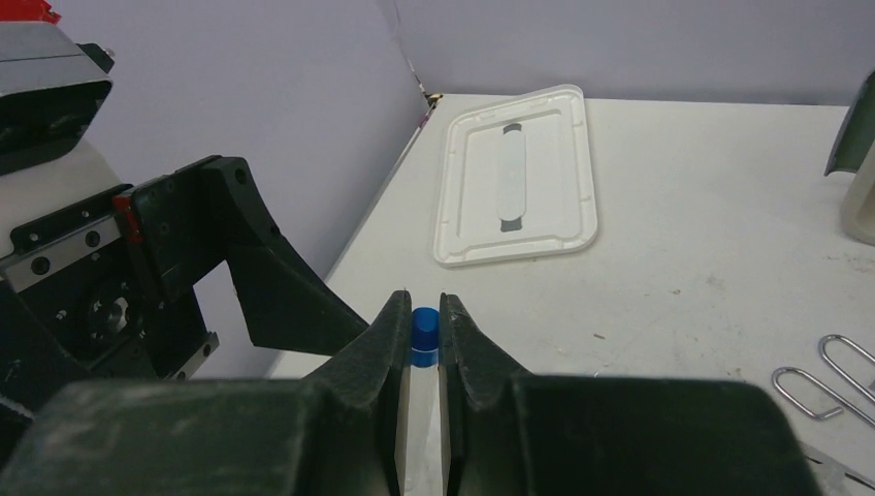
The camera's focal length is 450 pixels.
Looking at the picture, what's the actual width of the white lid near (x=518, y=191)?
21.6 cm

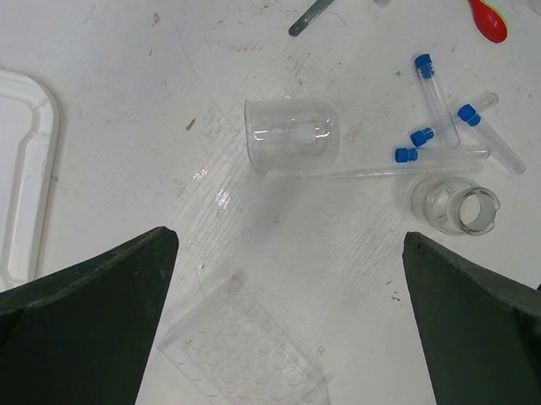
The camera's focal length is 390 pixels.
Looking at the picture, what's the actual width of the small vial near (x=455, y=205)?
4.5 cm

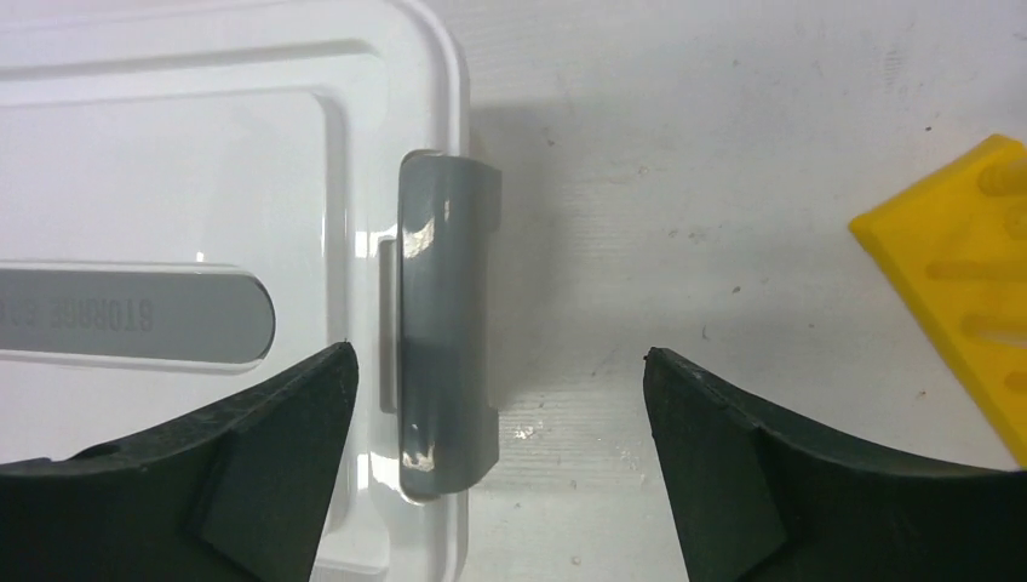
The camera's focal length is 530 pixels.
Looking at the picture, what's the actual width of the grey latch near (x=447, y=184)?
2.6 cm

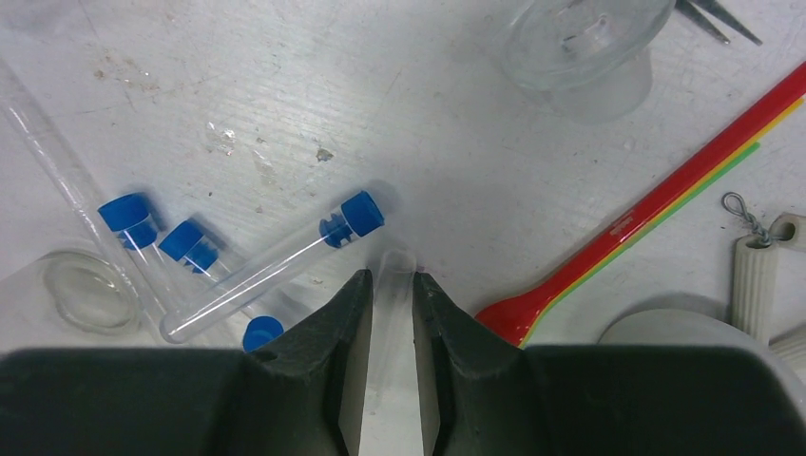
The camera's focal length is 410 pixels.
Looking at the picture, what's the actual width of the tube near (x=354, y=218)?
1.3 cm

